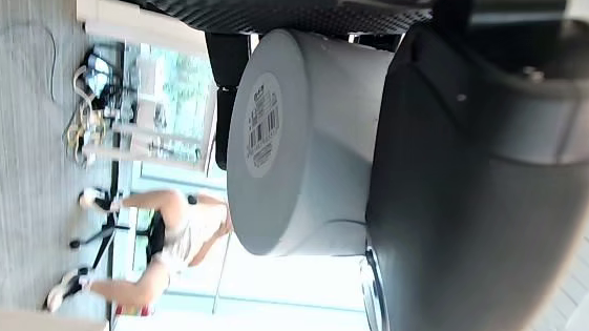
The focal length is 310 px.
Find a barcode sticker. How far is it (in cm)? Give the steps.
Pixel: (263, 112)
Endpoints: (260, 177), (267, 72)
Size in the image = √((267 - 260)² + (177 - 72)²) = 105 px
Actual size ≈ 3.0 cm
Depth = focal length · actual size / size in the image = 310 · 3.0 / 105 = 8.9 cm
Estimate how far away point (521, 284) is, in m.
0.05
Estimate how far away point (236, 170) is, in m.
0.10
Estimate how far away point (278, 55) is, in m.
0.09
